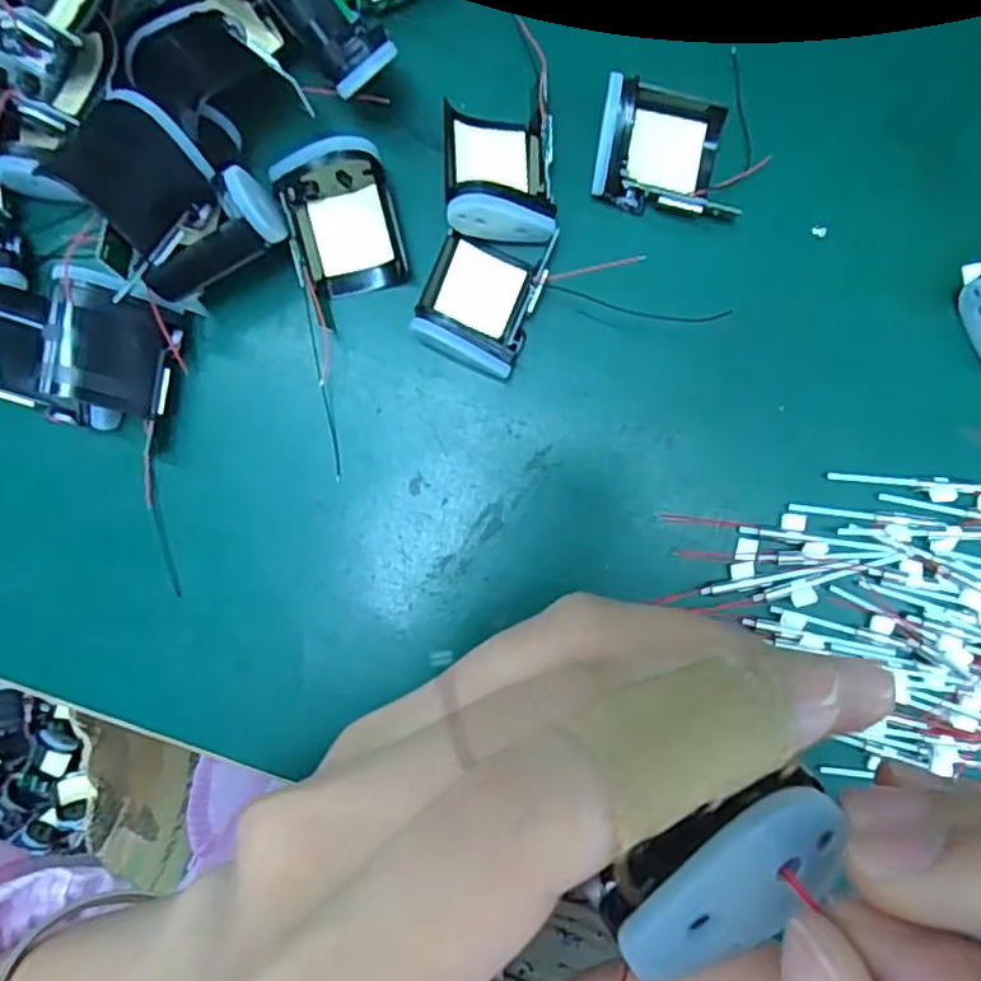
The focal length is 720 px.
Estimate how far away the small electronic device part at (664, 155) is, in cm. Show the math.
Endpoints: (637, 77), (637, 214)
Physical span ≈ 4.6 cm
Span in pixels = 214 − 77 = 137 px
Distance = focal length × physical span / span in pixels = 720 × 4.6 / 137 = 24.2 cm
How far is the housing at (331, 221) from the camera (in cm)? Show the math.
Endpoints: (280, 159), (331, 329)
Physical span ≈ 5.9 cm
Span in pixels = √((331 − 280)² + (329 − 159)²) = 177 px
Distance = focal length × physical span / span in pixels = 720 × 5.9 / 177 = 24.0 cm
